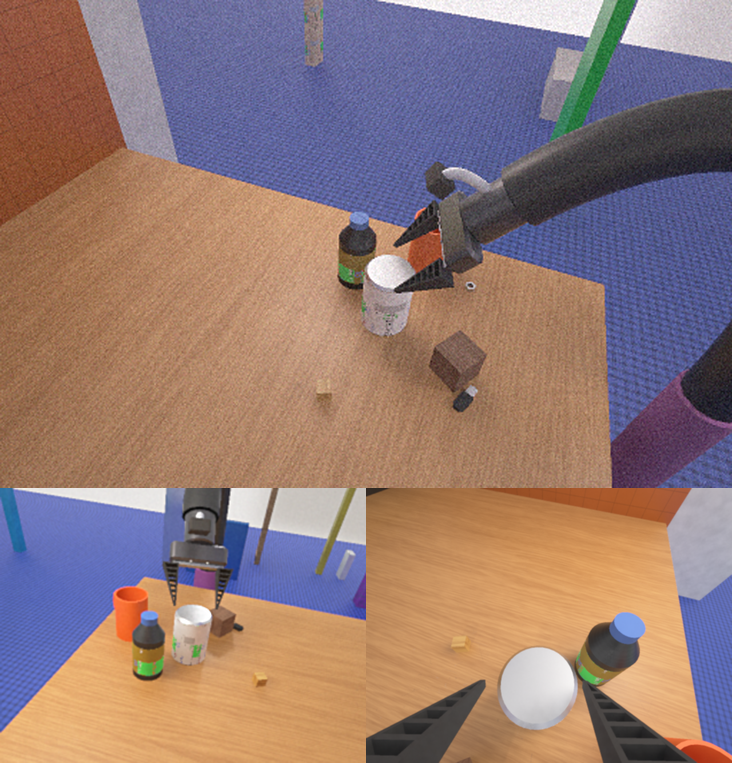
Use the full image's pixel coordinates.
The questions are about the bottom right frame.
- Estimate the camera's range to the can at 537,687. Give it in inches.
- 5.4 in
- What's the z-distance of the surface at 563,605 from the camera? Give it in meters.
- 0.337 m
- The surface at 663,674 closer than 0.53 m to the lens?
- Yes
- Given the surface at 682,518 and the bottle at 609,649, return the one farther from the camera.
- The surface at 682,518
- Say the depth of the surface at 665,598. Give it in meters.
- 0.361 m
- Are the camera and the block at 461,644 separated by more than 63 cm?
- No
